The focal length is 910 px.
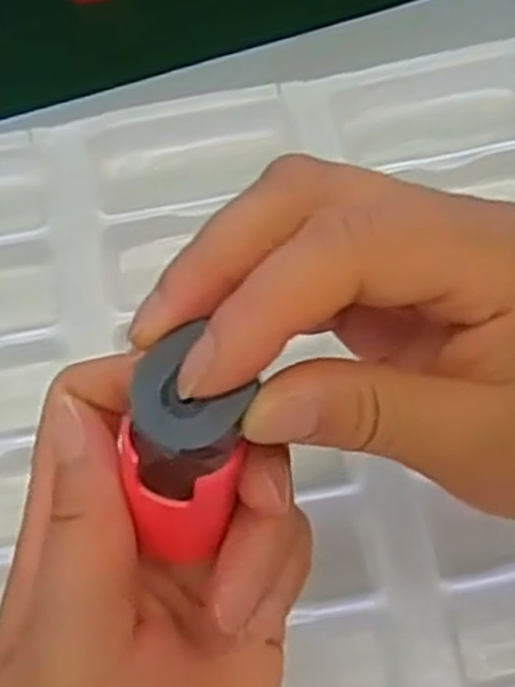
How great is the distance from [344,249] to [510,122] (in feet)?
0.836

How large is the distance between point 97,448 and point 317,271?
0.234 ft

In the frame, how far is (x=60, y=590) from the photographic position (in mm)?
207

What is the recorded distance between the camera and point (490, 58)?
0.405 meters

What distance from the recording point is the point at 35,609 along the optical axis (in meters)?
0.210

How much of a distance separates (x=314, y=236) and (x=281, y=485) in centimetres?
6.3

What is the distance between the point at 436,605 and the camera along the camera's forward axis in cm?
35.6

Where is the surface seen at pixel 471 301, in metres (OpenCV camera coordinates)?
(0.046, -0.009, 0.197)

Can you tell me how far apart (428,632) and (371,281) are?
21.5cm

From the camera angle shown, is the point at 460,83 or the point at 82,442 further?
the point at 460,83

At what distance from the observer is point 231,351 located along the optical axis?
18.2cm

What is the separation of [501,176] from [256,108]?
0.369 ft

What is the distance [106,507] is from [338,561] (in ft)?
0.769

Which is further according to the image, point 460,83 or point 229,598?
point 460,83

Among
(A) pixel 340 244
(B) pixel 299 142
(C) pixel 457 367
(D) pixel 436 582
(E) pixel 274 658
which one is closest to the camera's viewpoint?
(A) pixel 340 244

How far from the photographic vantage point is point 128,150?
40.3 cm

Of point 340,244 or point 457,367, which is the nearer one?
point 340,244

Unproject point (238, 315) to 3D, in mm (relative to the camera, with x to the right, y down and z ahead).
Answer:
(-4, -6, 184)

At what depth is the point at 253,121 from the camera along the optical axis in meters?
0.404

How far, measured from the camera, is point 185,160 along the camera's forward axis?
40.7 cm

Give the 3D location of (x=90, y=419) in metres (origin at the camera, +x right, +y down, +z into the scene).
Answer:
(-0.040, 0.018, 0.218)

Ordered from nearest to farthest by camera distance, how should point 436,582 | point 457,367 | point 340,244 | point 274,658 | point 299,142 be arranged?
point 340,244 → point 457,367 → point 274,658 → point 436,582 → point 299,142

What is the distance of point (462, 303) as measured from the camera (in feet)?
0.644
